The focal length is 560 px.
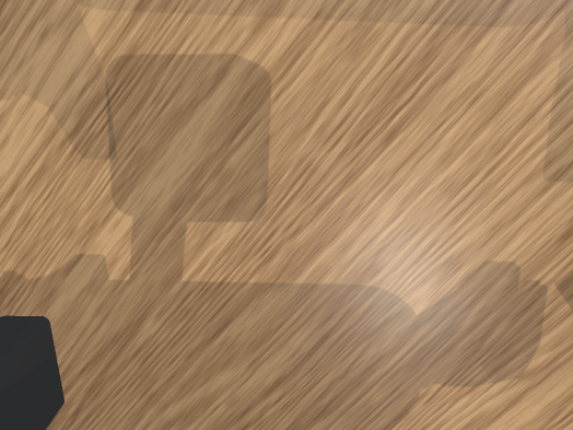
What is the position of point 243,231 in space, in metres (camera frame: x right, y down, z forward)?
(-0.012, 0.005, 0.166)

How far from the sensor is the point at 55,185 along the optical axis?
0.556 ft

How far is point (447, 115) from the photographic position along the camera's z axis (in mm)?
145

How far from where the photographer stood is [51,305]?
7.26 inches

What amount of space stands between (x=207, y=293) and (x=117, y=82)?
0.067 m

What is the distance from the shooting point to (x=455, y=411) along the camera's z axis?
0.178 m

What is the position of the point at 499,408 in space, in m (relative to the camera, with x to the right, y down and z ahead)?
(0.068, 0.062, 0.175)

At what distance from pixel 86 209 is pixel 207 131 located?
4.4 cm

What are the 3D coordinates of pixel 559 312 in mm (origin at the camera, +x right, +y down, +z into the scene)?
(82, 29, 161)

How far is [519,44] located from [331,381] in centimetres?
11.5

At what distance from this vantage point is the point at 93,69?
155 millimetres

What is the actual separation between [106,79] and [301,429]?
0.410 ft

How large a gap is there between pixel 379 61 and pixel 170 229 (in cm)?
7.8

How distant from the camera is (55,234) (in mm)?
175

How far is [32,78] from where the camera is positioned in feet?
0.521

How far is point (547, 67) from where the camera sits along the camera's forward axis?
0.137 m

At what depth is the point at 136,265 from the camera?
0.574 ft
